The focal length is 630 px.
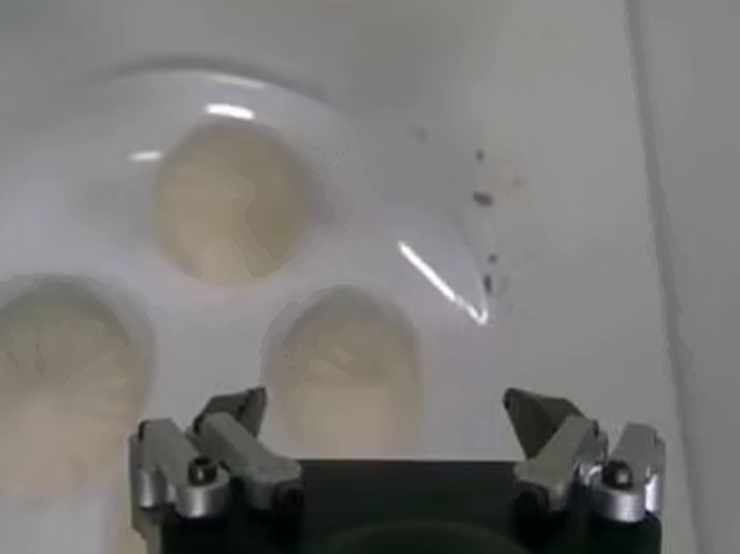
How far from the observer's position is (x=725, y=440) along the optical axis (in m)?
0.422

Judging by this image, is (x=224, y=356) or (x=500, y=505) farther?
(x=224, y=356)

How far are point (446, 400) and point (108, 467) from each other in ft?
0.594

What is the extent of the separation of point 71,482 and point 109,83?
19.4cm

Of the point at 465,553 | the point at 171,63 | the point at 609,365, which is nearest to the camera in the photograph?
the point at 465,553

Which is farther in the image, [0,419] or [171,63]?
[171,63]

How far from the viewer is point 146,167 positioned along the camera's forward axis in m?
0.313

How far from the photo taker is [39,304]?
0.291 meters

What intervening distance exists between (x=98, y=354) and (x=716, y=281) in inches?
15.25

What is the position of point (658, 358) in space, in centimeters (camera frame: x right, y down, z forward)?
(19.4, 5.4, 42.6)

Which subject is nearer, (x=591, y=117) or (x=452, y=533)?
(x=452, y=533)

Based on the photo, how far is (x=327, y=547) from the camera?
0.430 feet

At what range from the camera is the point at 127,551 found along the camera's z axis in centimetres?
29.4

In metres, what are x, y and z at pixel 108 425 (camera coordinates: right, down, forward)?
(-0.125, 0.070, 0.298)

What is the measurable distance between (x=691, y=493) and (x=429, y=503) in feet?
1.163

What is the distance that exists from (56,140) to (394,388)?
21.6 cm

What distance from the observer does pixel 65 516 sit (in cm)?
28.8

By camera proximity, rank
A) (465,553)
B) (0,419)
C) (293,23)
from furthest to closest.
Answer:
1. (293,23)
2. (0,419)
3. (465,553)

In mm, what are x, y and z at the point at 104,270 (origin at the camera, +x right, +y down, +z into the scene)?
(-130, -3, 304)

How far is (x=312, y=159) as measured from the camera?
343 millimetres

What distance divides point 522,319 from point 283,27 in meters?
0.227

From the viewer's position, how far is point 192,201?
1.053ft

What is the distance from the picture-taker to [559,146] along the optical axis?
418 millimetres
